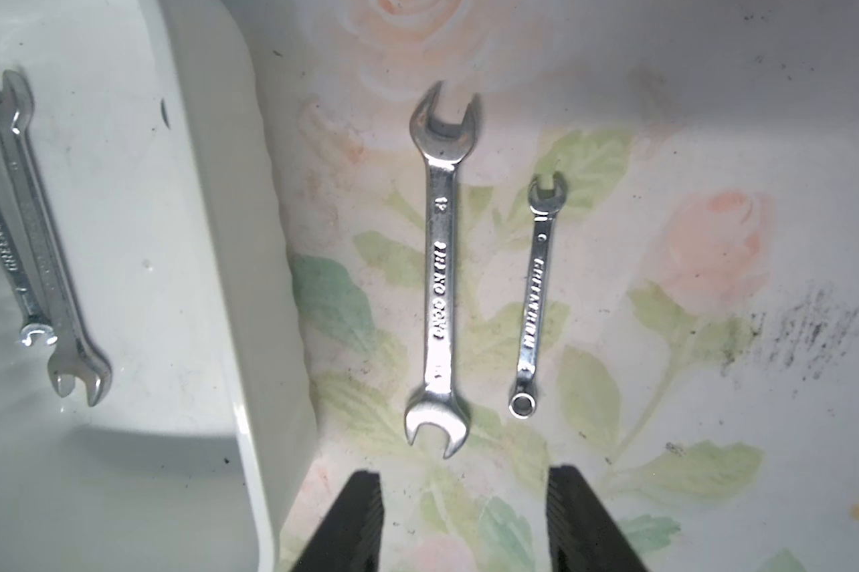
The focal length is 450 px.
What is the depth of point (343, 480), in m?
0.225
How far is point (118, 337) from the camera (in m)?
0.222
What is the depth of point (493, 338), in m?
0.198
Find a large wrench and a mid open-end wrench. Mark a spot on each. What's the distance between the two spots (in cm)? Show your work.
Large wrench: at (2, 102), depth ≈ 20.3 cm
Mid open-end wrench: at (443, 141), depth ≈ 17.8 cm
Difference in the image plane ≈ 20.1 cm
Depth difference = 20.3 − 17.8 = 2.5 cm
Total distance = √(difference in the image plane² + depth difference²) = √(20.1² + 2.5²) = 20.3 cm
